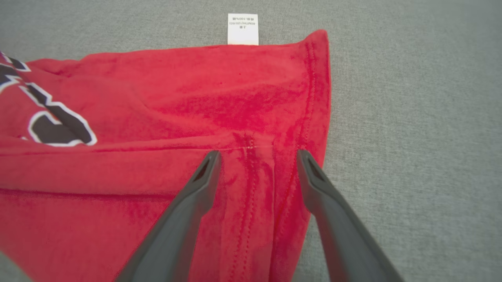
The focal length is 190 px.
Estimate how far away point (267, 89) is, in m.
0.14
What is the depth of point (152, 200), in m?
0.11
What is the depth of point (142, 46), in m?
0.17
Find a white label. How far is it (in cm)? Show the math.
Location: (243, 29)
Edges: (228, 29), (258, 29)
Size in the image = 258 - 228 = 30 px
Physical size ≈ 2.6 cm
Depth = focal length × physical size / size in the image = 190 × 2.6 / 30 = 16.5 cm
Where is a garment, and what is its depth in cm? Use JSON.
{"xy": [157, 118], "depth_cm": 12.9}
